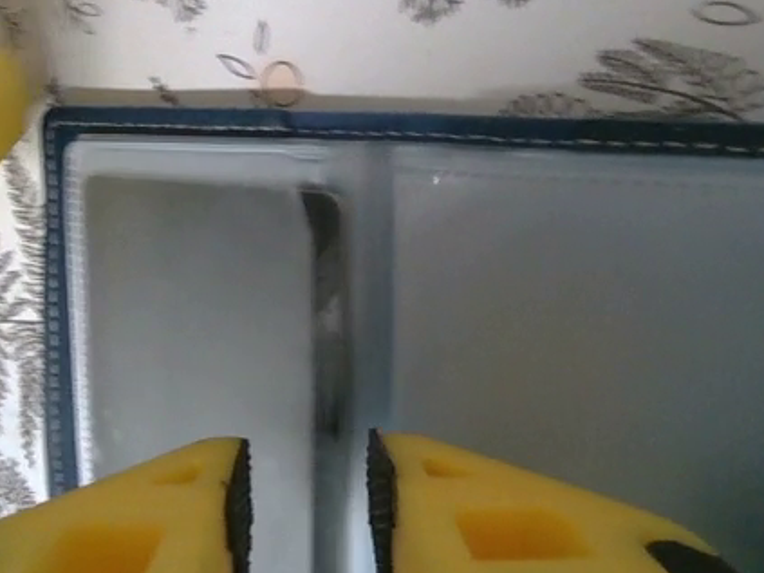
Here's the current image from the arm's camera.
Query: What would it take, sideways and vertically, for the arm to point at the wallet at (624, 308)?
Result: Move 4.0 centimetres right and 2.1 centimetres up to align with the wallet at (624, 308).
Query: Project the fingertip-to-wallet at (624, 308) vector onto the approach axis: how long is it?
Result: About 0.5 centimetres, forward only.
